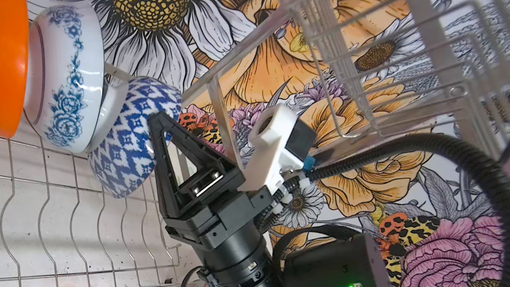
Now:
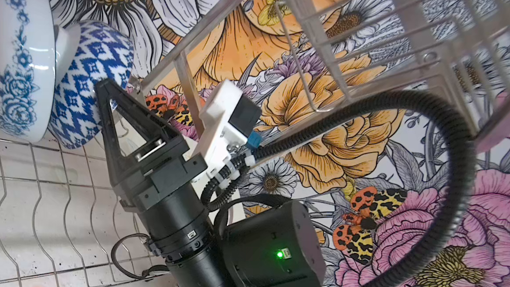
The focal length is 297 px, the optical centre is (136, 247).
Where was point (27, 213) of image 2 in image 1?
[65, 217]
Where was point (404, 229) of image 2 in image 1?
[436, 258]
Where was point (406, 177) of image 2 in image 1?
[439, 204]
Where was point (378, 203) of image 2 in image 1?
[409, 230]
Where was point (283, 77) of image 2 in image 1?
[313, 101]
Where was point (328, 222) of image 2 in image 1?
hidden
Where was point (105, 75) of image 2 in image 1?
moved
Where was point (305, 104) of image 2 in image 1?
[333, 128]
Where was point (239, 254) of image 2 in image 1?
moved
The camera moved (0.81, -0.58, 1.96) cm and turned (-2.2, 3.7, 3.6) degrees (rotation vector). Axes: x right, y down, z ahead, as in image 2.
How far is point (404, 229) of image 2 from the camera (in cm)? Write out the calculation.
Same point in image 1: (436, 258)
Lens distortion: small
Corrected for the turn = (436, 258) rotated by (2.2, -3.7, -3.6) degrees = (399, 229)
Parallax in x = 399 - 404 = -5 px, too small to triangulate
Depth ≈ 59.0 cm
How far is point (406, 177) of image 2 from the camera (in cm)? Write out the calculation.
Same point in image 1: (439, 204)
Lens distortion: small
Corrected for the turn = (439, 204) rotated by (2.2, -3.7, -3.6) degrees = (401, 178)
Parallax in x = 401 - 406 = -5 px, too small to triangulate
Depth ≈ 59.2 cm
